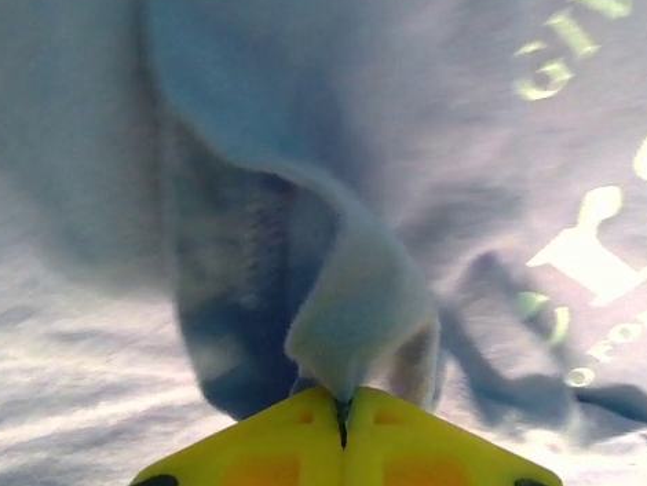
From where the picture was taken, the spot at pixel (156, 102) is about 0.086 m away.
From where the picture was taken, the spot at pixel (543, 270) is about 0.128 m away.
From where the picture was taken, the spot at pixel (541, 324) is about 0.140 m away.
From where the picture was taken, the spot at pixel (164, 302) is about 0.109 m away.
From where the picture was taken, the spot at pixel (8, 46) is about 0.077 m away.
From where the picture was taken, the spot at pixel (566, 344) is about 0.148 m away.
